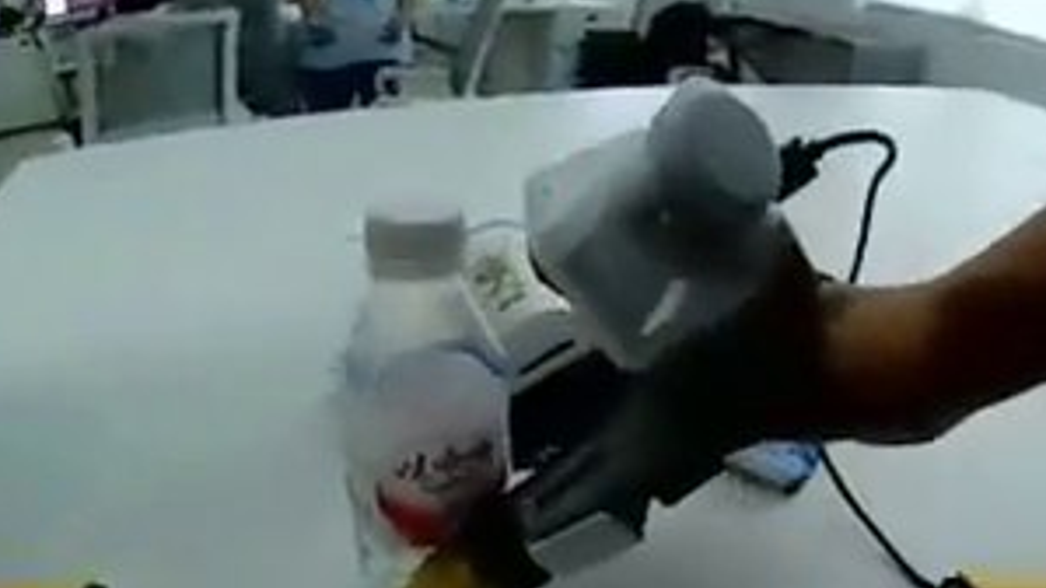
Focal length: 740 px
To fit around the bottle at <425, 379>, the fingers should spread 5 cm.
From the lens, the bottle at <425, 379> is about 23 cm away.
